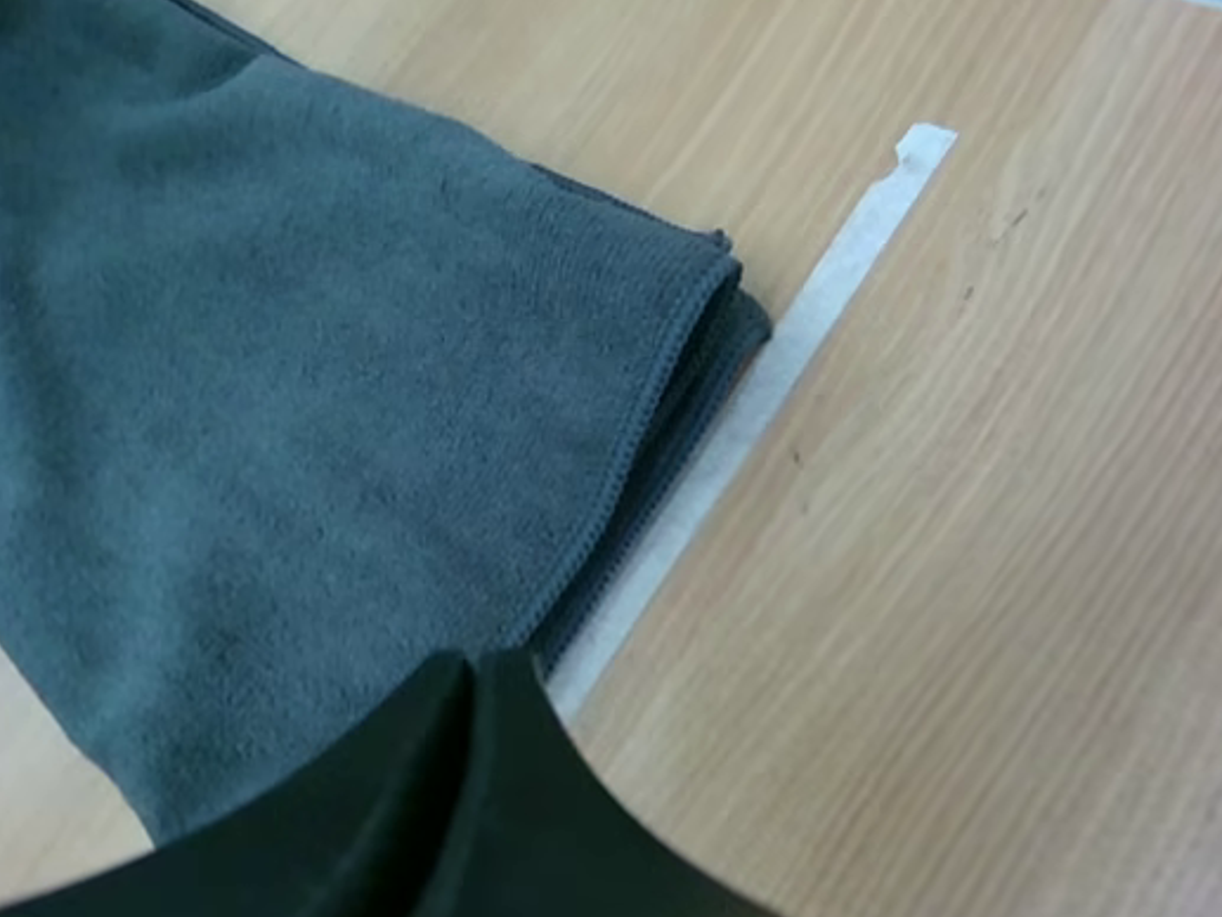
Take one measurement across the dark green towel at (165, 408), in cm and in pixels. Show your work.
Actual size ≈ 19.5 cm
Opposite edges: (34, 687), (322, 75)
Apparent size = √((322 - 34)² + (687 - 75)²) = 676 px
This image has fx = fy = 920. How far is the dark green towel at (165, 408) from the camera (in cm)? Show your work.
Distance = focal length · actual size / apparent size = 920 · 19.5 / 676 = 26.5 cm
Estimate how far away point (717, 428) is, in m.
0.226
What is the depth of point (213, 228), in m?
0.281
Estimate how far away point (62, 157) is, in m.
0.308
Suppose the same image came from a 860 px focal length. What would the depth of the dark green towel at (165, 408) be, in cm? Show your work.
Distance = focal length · actual size / apparent size = 860 · 19.5 / 676 = 24.8 cm
